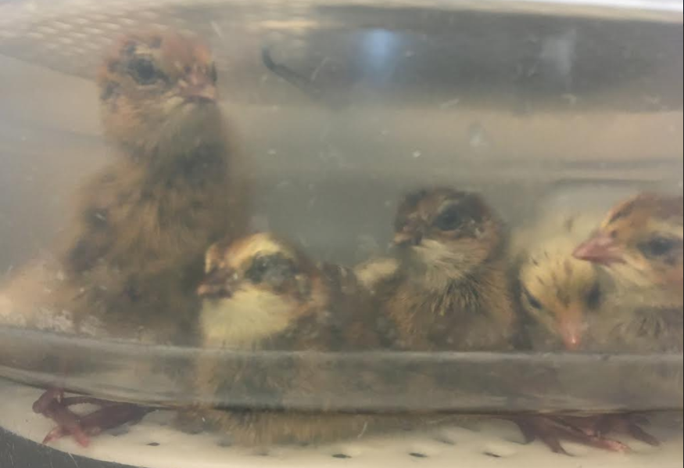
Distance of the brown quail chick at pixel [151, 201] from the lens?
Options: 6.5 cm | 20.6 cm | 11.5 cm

20.6 cm

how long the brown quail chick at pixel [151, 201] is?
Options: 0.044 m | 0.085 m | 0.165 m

0.085 m

